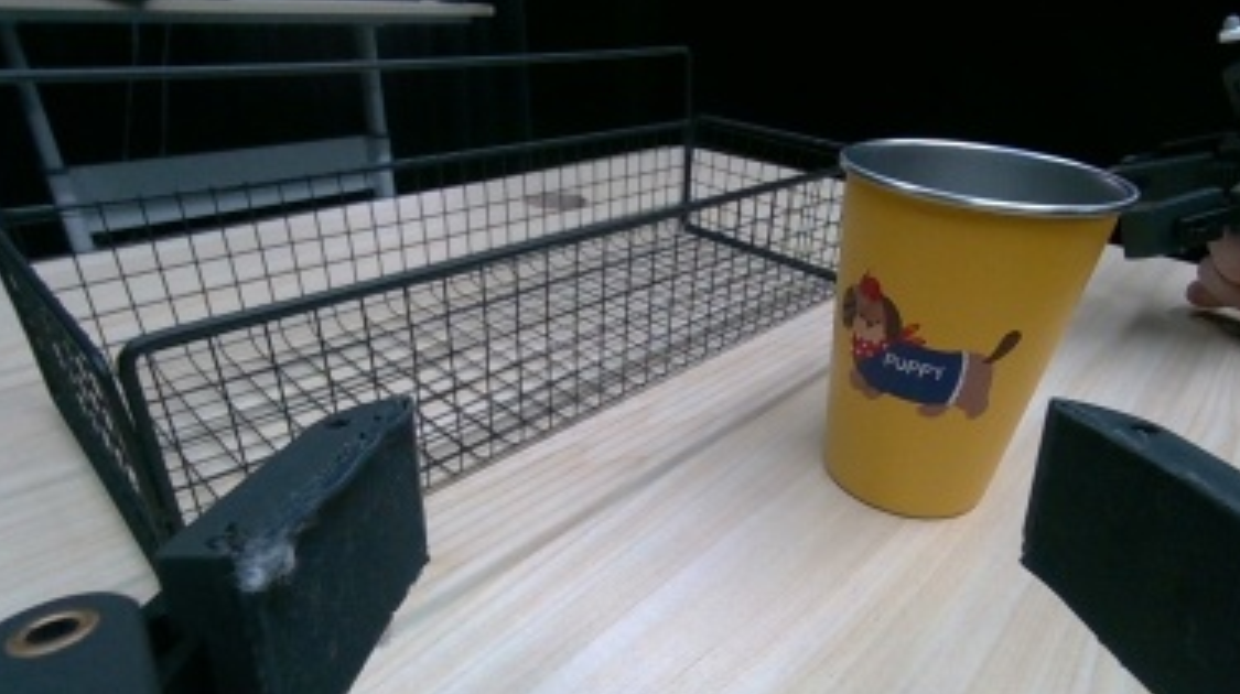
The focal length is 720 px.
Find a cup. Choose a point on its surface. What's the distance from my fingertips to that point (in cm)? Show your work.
Where the fingertips would meet: at (722, 431), depth ≈ 11.4 cm
Cup: at (960, 335), depth ≈ 20.4 cm
Forward = object depth − fingertip depth = 20.4 − 11.4 = 9.0 cm
Right of the fingertips ≈ 7.6 cm
Down from the fingertips ≈ -2.1 cm
Distance = √(forward² + right² + down²) = √(9.0² + 7.6² + (-2.1)²) = 12.0 cm
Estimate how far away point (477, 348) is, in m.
0.34
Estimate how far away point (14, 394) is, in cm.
28.4
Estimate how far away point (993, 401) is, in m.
0.22
